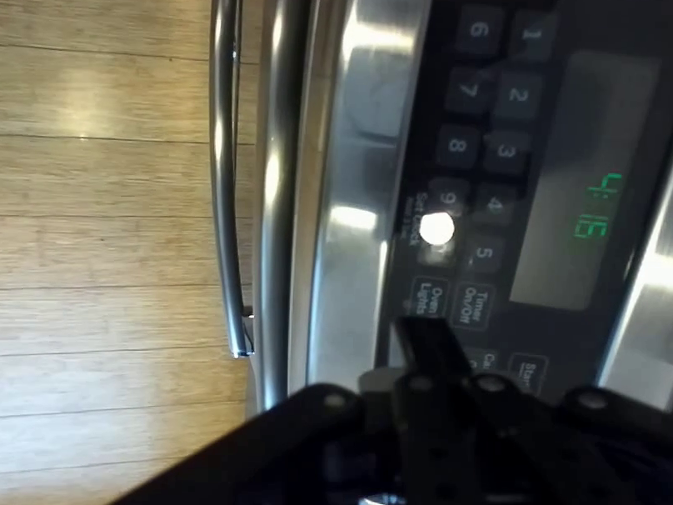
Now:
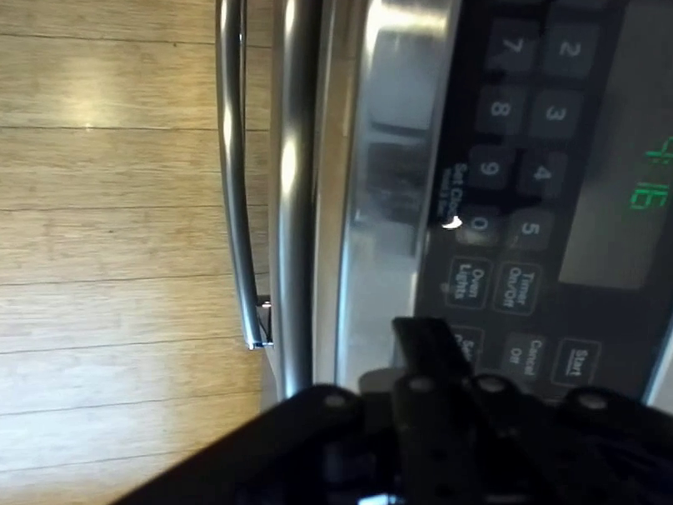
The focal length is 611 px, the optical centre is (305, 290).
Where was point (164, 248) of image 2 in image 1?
[154, 257]
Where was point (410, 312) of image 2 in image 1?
[376, 324]
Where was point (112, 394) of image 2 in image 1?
[98, 400]
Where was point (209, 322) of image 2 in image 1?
[196, 331]
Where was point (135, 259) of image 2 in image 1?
[125, 267]
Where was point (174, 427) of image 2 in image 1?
[158, 434]
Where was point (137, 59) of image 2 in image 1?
[134, 72]
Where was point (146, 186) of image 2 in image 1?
[138, 195]
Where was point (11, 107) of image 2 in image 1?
[7, 114]
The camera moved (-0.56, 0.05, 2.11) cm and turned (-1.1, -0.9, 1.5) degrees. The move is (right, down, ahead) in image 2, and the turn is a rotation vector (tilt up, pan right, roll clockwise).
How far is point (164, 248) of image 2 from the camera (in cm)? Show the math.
Same point in image 1: (154, 257)
Lens distortion: small
Corrected for the turn = (154, 257) rotated by (1.1, 0.9, -1.5) degrees = (163, 249)
Parallax in x = 163 - 164 = -1 px, too small to triangulate
Depth by eye ≈ 112.7 cm
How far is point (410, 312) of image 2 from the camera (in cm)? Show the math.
Same point in image 1: (376, 324)
Lens distortion: small
Corrected for the turn = (376, 324) rotated by (1.1, 0.9, -1.5) degrees = (386, 310)
Parallax in x = 386 - 410 = -24 px
Pixels from centre = 386 - 305 = 81 px
Depth = (focal length · move right - pixels from centre · move ahead) / parallax = (611 · (-0.56) - 81 · 2.11) / (-24) = (-342.16 - 170.91) / (-24) = -513.07 / (-24) = 21.4 cm
